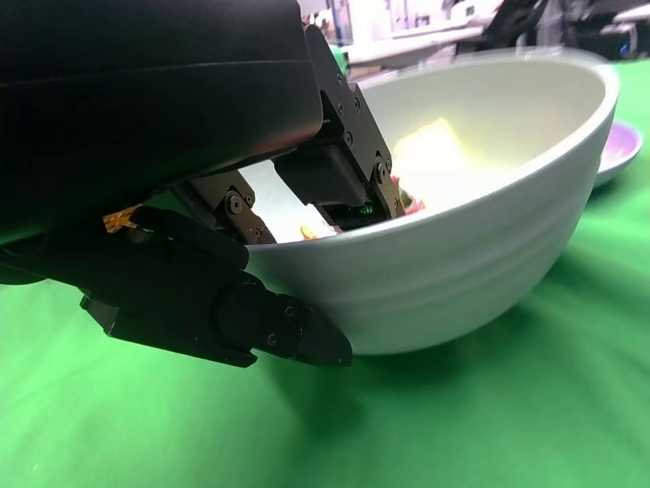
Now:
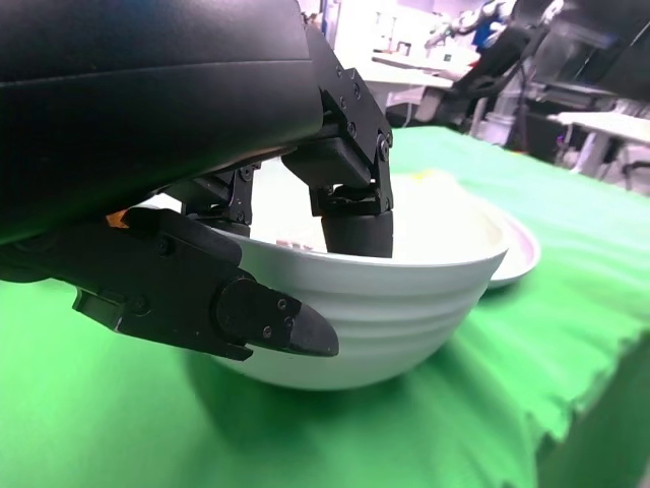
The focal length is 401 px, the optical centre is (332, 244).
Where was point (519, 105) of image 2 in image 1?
[564, 30]
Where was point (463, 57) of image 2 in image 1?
[487, 5]
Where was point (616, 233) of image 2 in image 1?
out of view
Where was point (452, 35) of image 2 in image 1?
out of view
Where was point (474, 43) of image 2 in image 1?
out of view
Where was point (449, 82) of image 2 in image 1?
[479, 29]
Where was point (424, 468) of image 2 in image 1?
[579, 382]
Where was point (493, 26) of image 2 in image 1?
out of view
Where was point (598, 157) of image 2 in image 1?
out of view
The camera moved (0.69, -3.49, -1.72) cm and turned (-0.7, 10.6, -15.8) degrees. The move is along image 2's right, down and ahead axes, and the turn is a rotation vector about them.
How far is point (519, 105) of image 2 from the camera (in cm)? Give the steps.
Same point in image 1: (564, 30)
Lens distortion: small
With the camera's turn undone = (564, 30) rotated by (0.7, -10.6, 15.8) degrees = (519, 100)
Parallax in y = 100 - 105 = -5 px, too small to triangulate
Depth: about 278.3 cm
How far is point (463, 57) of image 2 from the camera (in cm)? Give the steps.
Same point in image 1: (487, 5)
Lens distortion: small
With the camera's turn undone = (487, 5) rotated by (0.7, -10.6, 15.8) degrees = (463, 53)
Parallax in y = 53 - 57 = -4 px, too small to triangulate
Depth: about 275.8 cm
